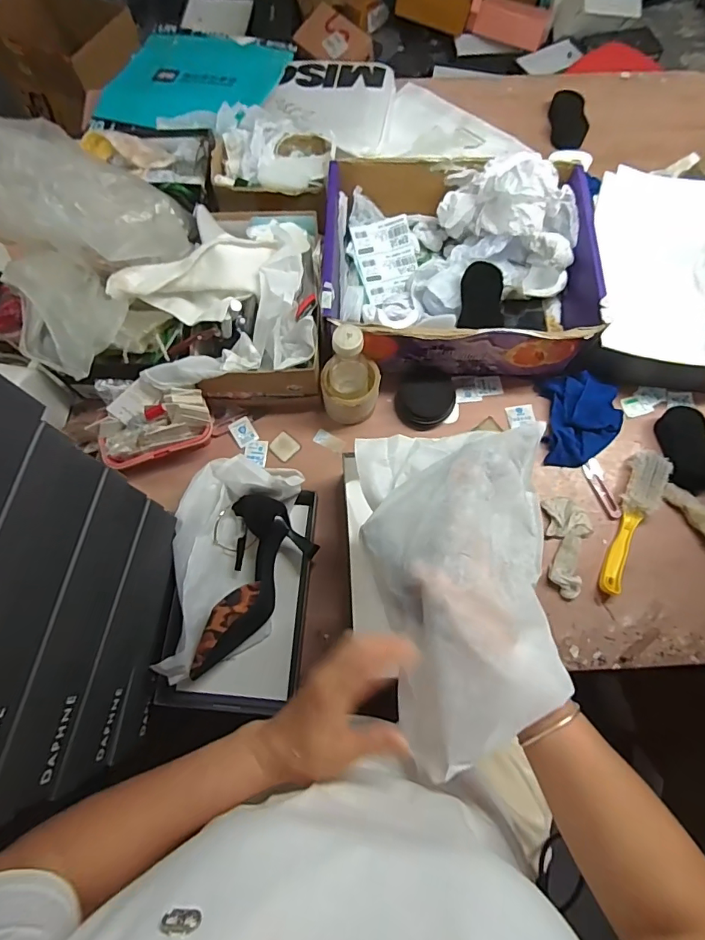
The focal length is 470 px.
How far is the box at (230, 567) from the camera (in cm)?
64.9
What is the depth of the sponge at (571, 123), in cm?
95.3
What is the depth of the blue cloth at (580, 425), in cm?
73.6
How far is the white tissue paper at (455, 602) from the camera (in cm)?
43.4
